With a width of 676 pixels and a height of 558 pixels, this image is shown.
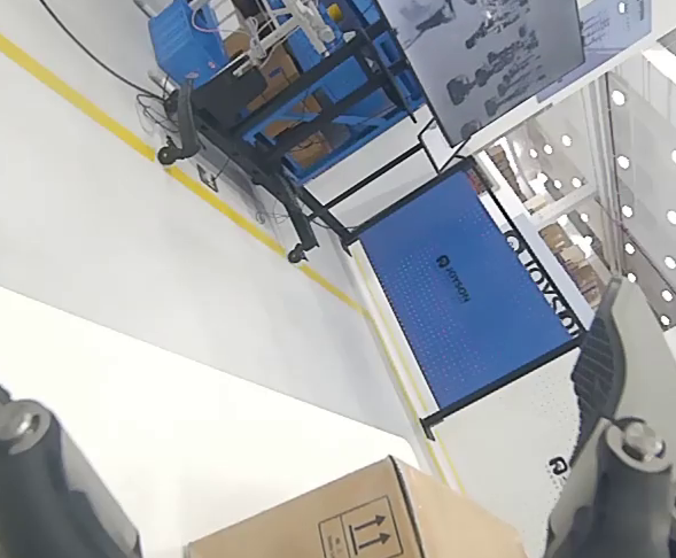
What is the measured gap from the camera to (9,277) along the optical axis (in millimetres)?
1204

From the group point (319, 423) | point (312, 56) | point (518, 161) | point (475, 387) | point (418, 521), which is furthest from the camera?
point (518, 161)

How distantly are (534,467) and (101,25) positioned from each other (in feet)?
10.157

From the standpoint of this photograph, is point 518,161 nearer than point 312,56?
No

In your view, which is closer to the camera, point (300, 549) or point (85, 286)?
point (300, 549)

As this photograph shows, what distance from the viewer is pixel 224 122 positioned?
2530 mm

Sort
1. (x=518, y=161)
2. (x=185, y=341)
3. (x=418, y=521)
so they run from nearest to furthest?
1. (x=418, y=521)
2. (x=185, y=341)
3. (x=518, y=161)

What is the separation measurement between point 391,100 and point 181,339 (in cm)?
172.9

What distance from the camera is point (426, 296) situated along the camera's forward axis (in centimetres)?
372.3

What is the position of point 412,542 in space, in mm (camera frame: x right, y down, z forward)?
(41, 143, 300)

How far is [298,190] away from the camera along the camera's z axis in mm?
3310

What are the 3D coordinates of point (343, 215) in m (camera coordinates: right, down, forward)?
(0.042, -0.466, 4.026)

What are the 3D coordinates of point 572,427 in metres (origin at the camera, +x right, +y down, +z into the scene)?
(1.280, 0.812, 2.989)

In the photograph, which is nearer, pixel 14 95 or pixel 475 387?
pixel 14 95

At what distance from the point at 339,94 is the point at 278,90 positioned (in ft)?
1.089

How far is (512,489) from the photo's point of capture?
3014mm

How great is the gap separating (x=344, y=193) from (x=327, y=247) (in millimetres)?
392

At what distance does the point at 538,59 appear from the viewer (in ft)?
8.619

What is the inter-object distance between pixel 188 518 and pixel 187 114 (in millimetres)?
2086

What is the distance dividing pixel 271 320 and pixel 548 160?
15.103 feet

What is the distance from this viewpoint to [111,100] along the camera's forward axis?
6.926ft

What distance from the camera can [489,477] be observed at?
310.0 cm

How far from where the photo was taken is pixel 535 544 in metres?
2.850
